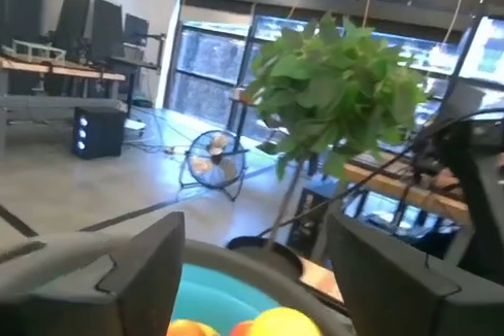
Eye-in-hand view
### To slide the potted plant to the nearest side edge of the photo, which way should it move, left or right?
right

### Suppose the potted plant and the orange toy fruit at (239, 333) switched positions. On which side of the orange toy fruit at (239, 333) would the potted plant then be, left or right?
left

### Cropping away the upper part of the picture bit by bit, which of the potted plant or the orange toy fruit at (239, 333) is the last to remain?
the orange toy fruit

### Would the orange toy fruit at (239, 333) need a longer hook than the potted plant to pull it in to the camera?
no

